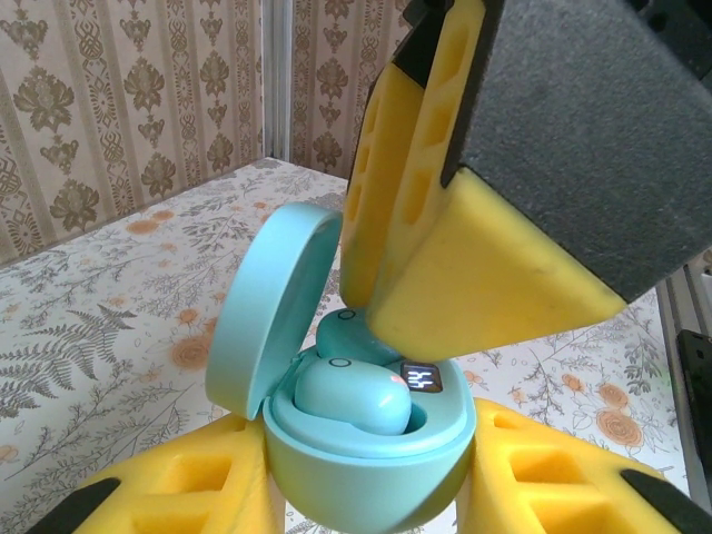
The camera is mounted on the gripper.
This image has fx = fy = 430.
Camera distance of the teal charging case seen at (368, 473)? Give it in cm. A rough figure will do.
~6 centimetres

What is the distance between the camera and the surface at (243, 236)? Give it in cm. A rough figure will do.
~61 centimetres

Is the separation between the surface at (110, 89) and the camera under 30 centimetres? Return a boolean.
false

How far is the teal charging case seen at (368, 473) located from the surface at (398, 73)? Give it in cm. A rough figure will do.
~9 centimetres

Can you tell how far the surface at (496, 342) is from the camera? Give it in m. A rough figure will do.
~0.08 metres

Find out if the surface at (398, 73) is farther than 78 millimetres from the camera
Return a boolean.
true

